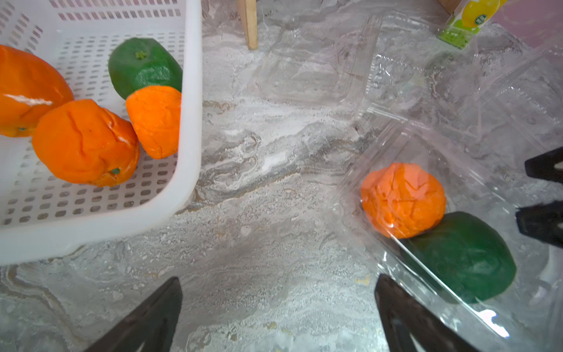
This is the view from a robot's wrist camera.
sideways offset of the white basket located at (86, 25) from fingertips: Left: 27.7 centimeters
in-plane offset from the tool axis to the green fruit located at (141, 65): Left: 13.9 centimeters / up: 8.9 centimeters
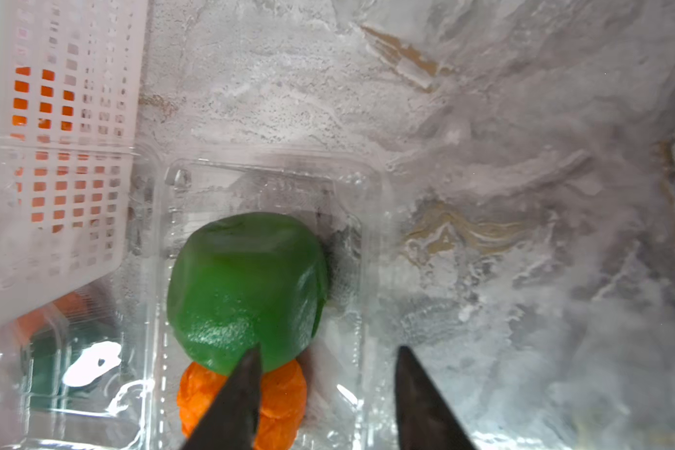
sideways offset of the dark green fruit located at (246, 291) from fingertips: Left: 3.1 centimeters
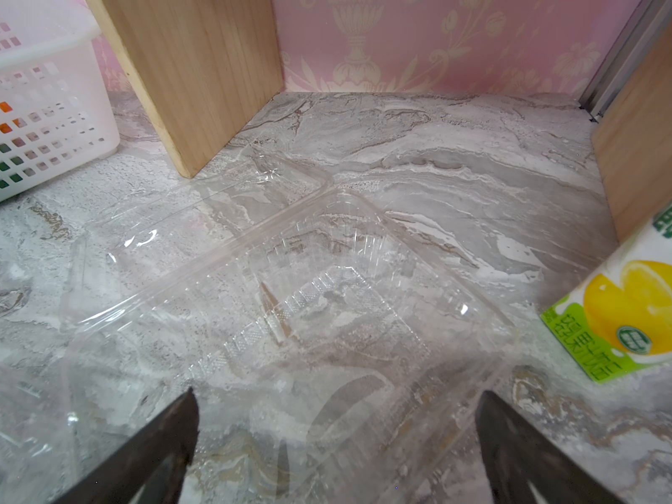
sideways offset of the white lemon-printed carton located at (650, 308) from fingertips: Right: 14.1 centimeters
